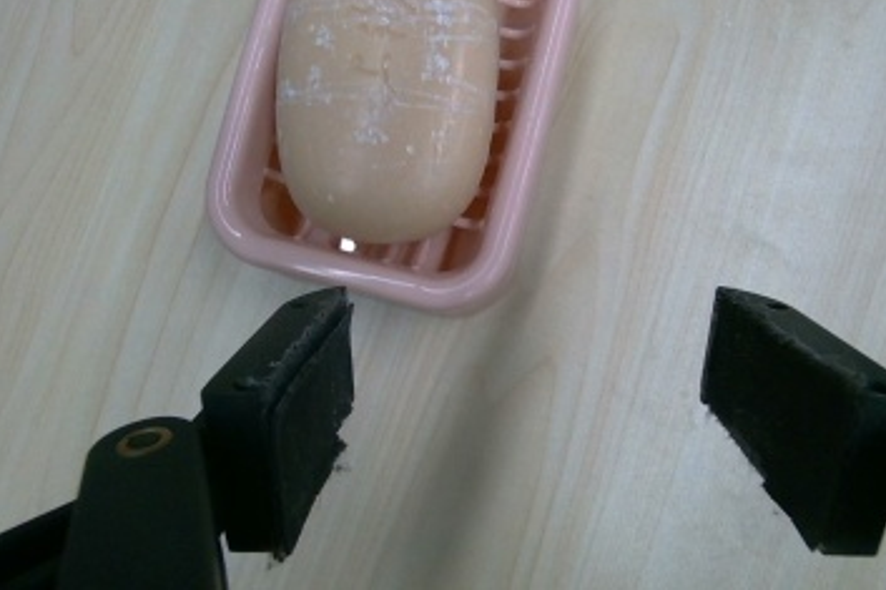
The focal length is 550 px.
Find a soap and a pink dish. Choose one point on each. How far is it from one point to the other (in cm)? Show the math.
Soap: at (387, 48), depth ≈ 13.1 cm
Pink dish: at (443, 272), depth ≈ 14.4 cm
Gap across the image ≈ 5.5 cm
Depth gap = 14.4 − 13.1 = 1.3 cm
Total distance = √(gap across the image² + depth gap²) = √(5.5² + 1.3²) = 5.7 cm
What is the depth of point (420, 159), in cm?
13.3
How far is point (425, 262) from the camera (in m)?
0.152
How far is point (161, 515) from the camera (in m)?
0.054
